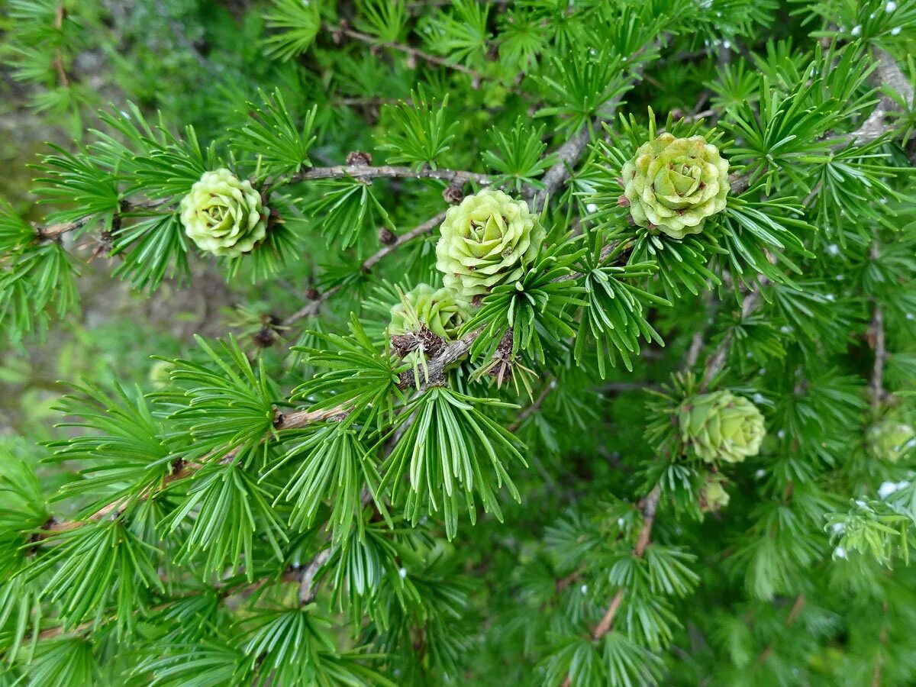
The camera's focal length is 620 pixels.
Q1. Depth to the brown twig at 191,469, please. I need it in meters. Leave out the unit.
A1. 0.149

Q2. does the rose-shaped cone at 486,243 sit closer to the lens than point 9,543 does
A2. yes

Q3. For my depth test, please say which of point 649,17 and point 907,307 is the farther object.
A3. point 907,307

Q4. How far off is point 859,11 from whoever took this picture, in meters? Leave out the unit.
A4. 0.157

